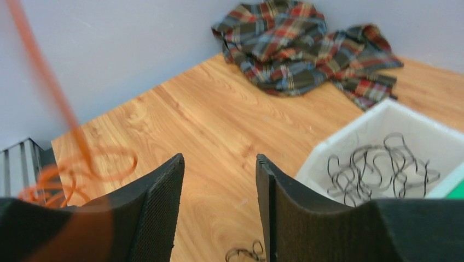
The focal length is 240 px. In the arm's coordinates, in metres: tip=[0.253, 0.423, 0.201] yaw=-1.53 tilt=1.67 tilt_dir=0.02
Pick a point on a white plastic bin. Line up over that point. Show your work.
White plastic bin: at (434, 142)
Where the gripper would land: (248, 260)
Offset right in the picture ≈ 0.242 m
Offset up in the picture ≈ 0.104 m
Picture right, in the arm's axes = (cos(yaw), sin(yaw)) = (cos(-1.53), sin(-1.53)) = (0.041, -0.999)
Picture up, in the arm's axes = (-sin(yaw), cos(yaw)) = (0.999, 0.041)
Move = offset right · picture right + offset up · picture up = 0.242 · (0.041, -0.999) + 0.104 · (0.999, 0.041) = (0.114, -0.237) m
Goal = tip + move = (0.253, 0.423) + (0.114, -0.237) = (0.367, 0.186) m
Distance to move = √(0.114² + (-0.237)²) = 0.263 m
Lined up before the move (within 0.02 m)? 0.263 ≥ 0.02, so no
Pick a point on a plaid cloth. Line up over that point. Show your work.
Plaid cloth: at (290, 57)
Where the gripper would land: (248, 260)
Offset right in the picture ≈ 0.122 m
Offset up in the picture ≈ 0.398 m
Picture right, in the arm's axes = (cos(yaw), sin(yaw)) = (cos(-1.53), sin(-1.53)) = (0.041, -0.999)
Picture up, in the arm's axes = (-sin(yaw), cos(yaw)) = (0.999, 0.041)
Move = offset right · picture right + offset up · picture up = 0.122 · (0.041, -0.999) + 0.398 · (0.999, 0.041) = (0.403, -0.106) m
Goal = tip + move = (0.253, 0.423) + (0.403, -0.106) = (0.656, 0.317) m
Distance to move = √(0.403² + (-0.106)²) = 0.417 m
Lined up before the move (within 0.02 m)? 0.417 ≥ 0.02, so no
